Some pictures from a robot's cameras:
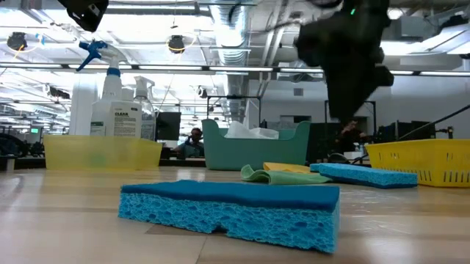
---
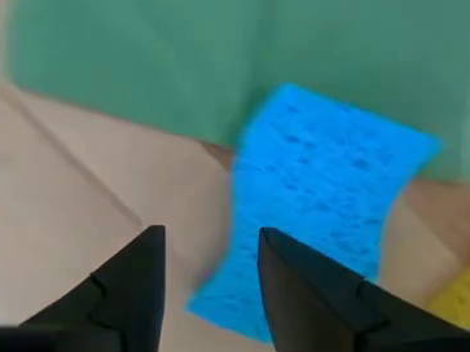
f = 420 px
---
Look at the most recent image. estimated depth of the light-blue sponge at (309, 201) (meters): 0.171
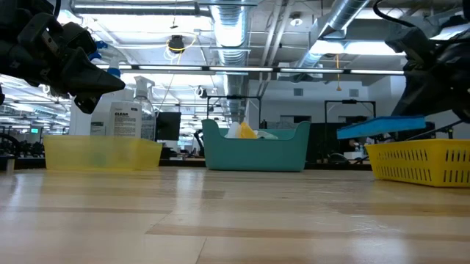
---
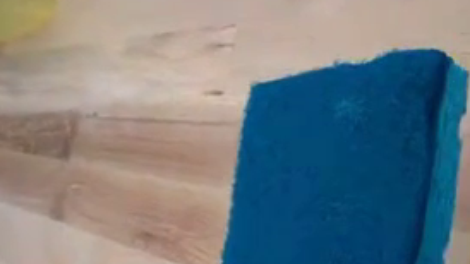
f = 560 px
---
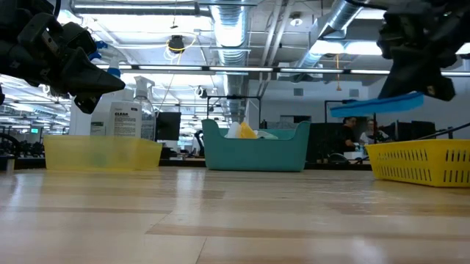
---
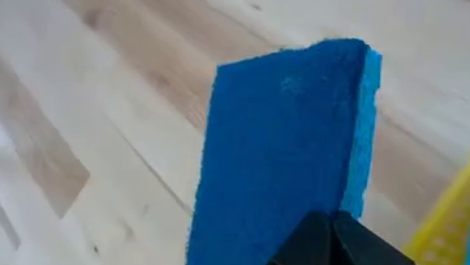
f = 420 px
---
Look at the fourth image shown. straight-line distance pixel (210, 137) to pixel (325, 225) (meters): 0.199
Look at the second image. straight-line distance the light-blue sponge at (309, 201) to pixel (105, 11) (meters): 0.115
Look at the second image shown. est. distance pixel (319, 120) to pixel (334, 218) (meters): 0.039
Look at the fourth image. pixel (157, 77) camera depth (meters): 0.367
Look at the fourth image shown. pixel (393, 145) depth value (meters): 0.110
